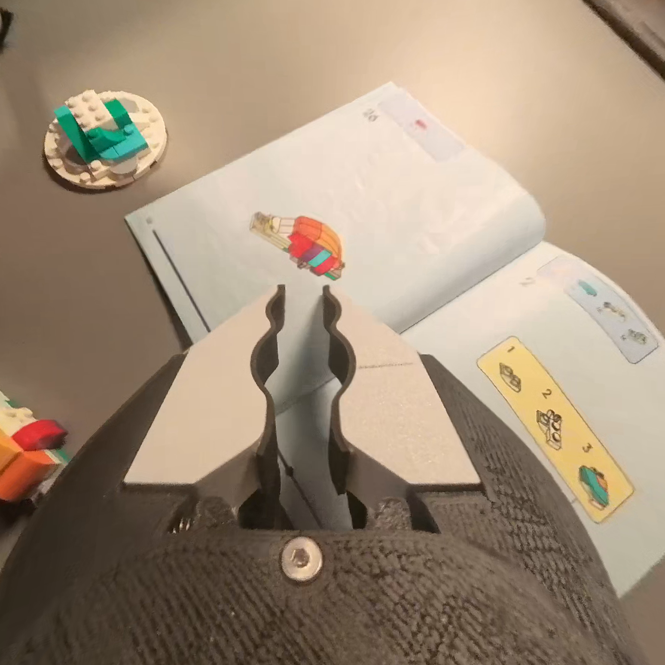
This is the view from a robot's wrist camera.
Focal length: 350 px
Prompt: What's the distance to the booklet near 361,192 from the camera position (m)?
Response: 0.171 meters or so.

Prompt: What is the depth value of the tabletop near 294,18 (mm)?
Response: Somewhere near 213 millimeters.

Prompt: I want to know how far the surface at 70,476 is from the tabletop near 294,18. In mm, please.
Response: Around 276 millimeters, point to point.

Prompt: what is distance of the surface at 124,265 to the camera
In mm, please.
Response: It's 161 millimeters away.

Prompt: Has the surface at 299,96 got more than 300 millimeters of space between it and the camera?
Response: No.

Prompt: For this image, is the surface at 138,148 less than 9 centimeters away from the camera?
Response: No.

